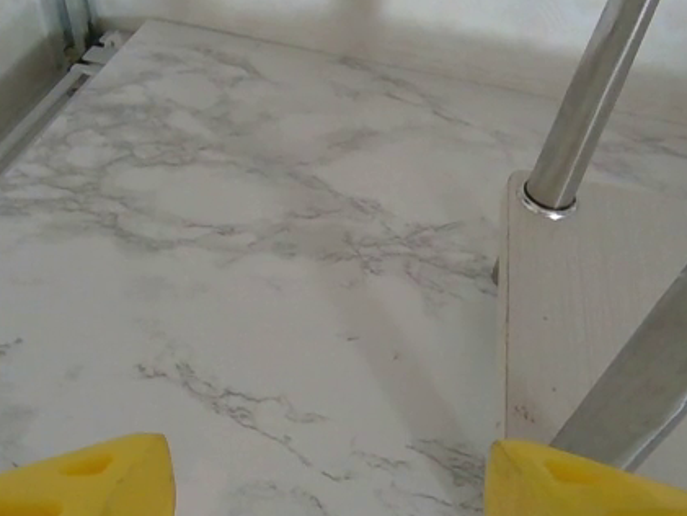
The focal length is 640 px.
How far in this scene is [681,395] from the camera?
0.168 meters

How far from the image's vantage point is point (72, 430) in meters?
0.293

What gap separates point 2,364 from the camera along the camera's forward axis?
1.025ft

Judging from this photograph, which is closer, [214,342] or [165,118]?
[214,342]

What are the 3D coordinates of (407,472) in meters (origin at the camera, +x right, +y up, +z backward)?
(0.030, -0.100, -0.295)

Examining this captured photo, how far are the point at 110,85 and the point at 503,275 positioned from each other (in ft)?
1.110

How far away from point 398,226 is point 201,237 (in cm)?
12.3

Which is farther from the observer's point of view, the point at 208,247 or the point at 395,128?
the point at 395,128

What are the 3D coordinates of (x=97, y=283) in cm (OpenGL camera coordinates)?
(-13.8, -1.4, -35.2)

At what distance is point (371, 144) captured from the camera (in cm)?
46.1

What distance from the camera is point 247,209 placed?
1.323 ft

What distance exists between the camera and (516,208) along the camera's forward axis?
1.079ft

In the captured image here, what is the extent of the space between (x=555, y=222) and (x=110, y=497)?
0.289 m

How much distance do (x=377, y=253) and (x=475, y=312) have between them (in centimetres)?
6.8

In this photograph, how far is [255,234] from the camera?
38.9 centimetres

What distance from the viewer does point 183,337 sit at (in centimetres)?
33.4

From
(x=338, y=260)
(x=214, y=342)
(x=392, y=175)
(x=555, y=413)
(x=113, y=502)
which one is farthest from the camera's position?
(x=392, y=175)

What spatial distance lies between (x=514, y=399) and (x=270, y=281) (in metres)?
0.163

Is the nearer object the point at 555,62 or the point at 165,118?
the point at 165,118

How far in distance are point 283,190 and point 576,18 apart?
255 millimetres

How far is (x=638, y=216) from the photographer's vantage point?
0.334 metres

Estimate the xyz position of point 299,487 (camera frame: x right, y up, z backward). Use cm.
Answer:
(-2.0, -10.4, -28.5)

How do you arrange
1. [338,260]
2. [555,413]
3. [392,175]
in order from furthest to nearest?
[392,175] > [338,260] > [555,413]
